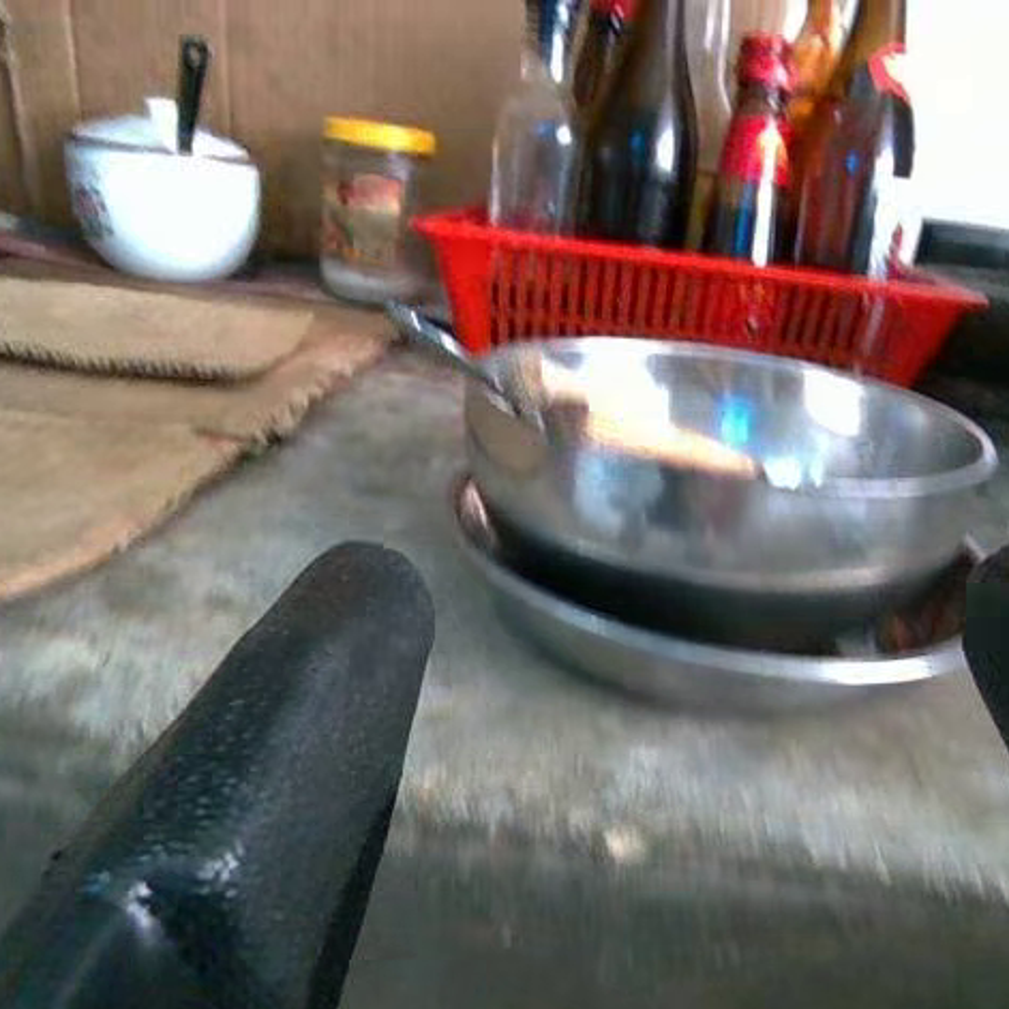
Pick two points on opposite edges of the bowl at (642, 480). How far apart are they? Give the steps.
Physical size ~ 13.3 cm
Endpoints: (467, 451), (966, 536)
Apparent size = sqrt((966 - 467)**2 + (536 - 451)**2) = 506 px
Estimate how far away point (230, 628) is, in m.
0.221
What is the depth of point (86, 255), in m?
0.595
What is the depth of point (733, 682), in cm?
19.6
